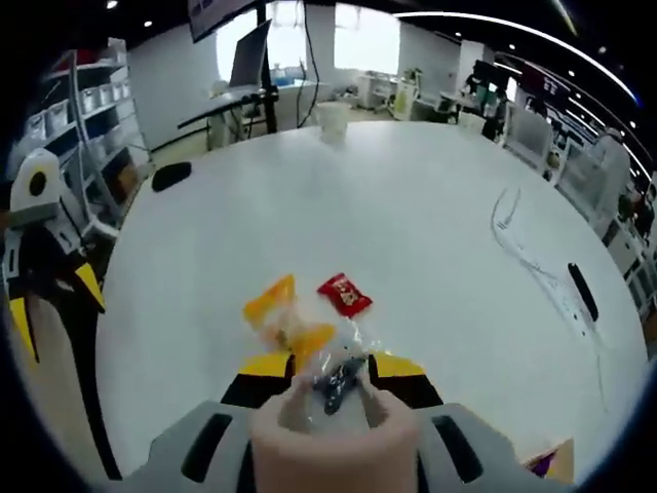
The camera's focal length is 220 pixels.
Question: I need the length of the red packet.
a) 4.0 cm
b) 2.7 cm
Answer: a

Question: Tell me if the red packet would slide into a 1 cm opening without touching the sides.
a) Yes
b) No
Answer: b

Question: Measure how far the red packet at (344, 294) and the yellow snack at (282, 313) are from each other.
a) 13.6 cm
b) 5.3 cm
c) 21.7 cm
d) 8.5 cm
Answer: b

